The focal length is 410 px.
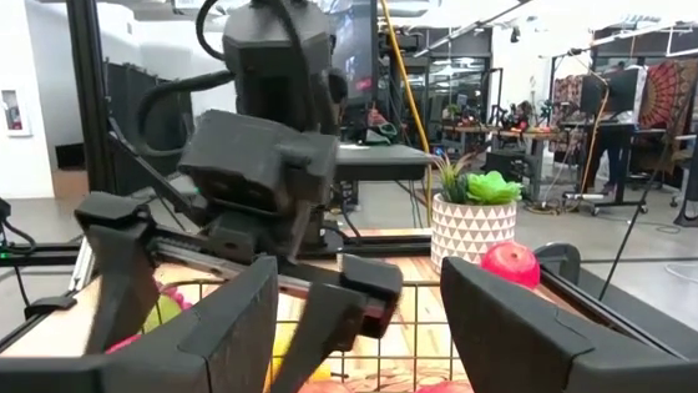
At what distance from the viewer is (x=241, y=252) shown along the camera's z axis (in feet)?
0.716

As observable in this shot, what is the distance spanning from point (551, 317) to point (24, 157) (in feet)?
17.620

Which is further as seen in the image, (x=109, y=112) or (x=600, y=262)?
(x=600, y=262)

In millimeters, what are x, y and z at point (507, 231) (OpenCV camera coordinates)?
(243, 54, 632)

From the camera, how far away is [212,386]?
5.8cm

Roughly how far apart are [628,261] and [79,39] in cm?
338.2

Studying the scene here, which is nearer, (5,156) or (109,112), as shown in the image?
(109,112)

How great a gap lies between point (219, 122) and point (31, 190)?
17.228ft

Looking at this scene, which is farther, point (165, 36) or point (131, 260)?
point (165, 36)

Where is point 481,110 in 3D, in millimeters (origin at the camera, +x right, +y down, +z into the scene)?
(1700, -1105, 5304)

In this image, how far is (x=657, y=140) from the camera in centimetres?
414.0

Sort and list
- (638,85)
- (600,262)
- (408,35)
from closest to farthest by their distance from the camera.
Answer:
1. (600,262)
2. (638,85)
3. (408,35)

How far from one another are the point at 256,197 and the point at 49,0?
531.8cm

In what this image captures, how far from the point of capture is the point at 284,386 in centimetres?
18.8

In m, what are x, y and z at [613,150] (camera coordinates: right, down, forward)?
(2.634, -0.459, 4.142)

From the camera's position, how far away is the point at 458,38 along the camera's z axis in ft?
16.887

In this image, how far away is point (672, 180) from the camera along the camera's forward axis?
15.034ft

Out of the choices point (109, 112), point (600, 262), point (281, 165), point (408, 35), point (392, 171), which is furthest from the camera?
point (408, 35)

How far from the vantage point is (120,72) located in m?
4.014

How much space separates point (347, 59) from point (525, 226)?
10.184 ft

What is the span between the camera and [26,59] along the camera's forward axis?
3947mm

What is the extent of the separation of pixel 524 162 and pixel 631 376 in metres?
5.100

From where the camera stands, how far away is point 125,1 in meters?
4.336
